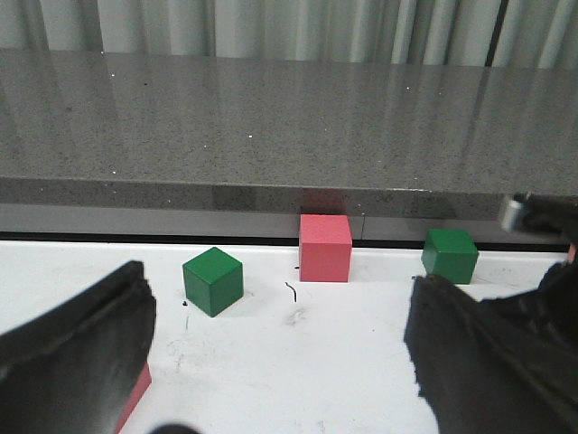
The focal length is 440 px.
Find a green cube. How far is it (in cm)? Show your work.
Location: (213, 273)
Edges: (187, 298), (240, 262)
Apparent span = sqrt((240 - 187)^2 + (298 - 262)^2) = 64 px
True span: about 7.4 cm
Distance = focal length * true span / apparent span = 440 * 7.4 / 64 = 50.9 cm
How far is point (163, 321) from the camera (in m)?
0.479
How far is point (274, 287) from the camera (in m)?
0.529
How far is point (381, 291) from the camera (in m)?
0.529
